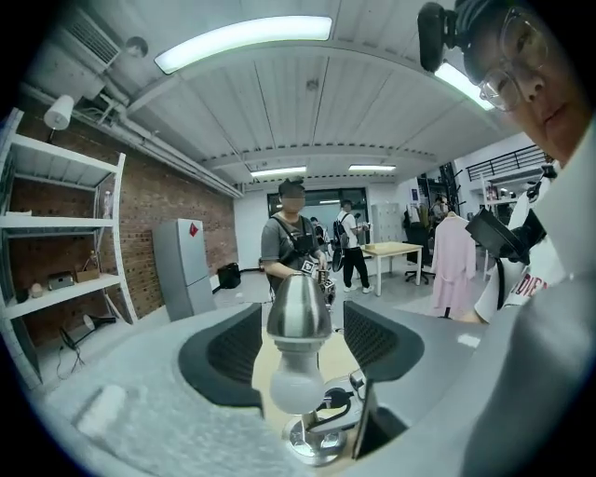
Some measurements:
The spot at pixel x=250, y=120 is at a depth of 159 centimeters.
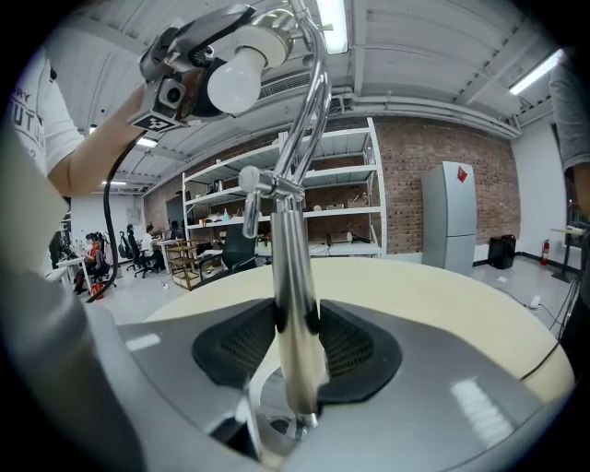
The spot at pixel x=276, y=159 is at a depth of 179 centimeters.
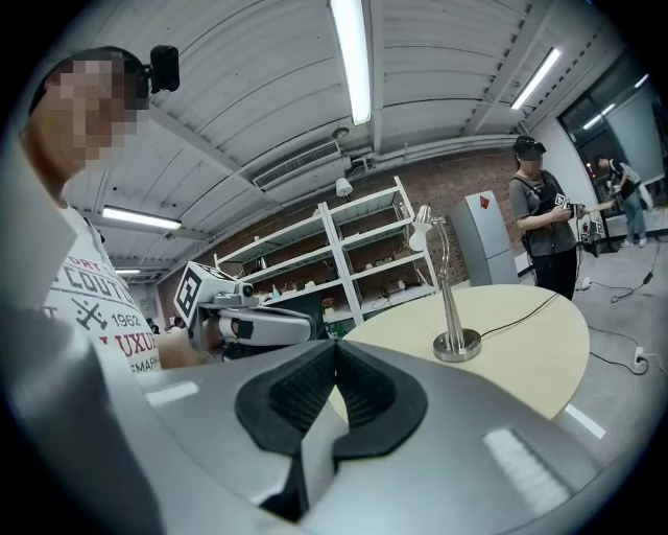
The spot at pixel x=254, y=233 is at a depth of 271 centimeters.
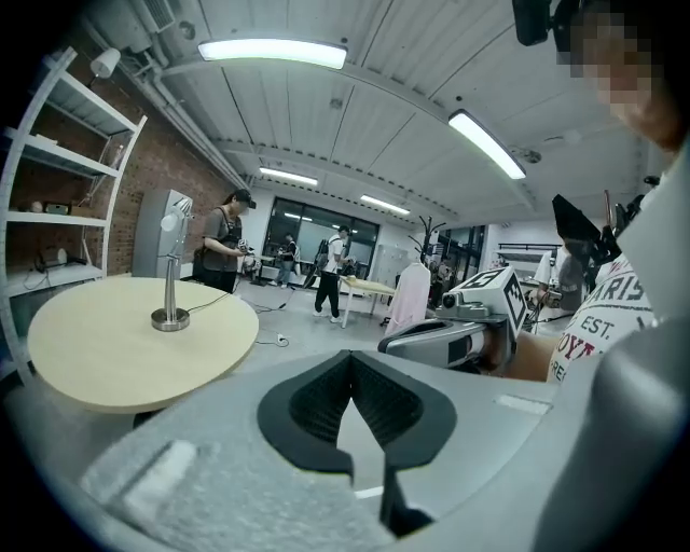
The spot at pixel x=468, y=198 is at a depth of 251 centimeters.
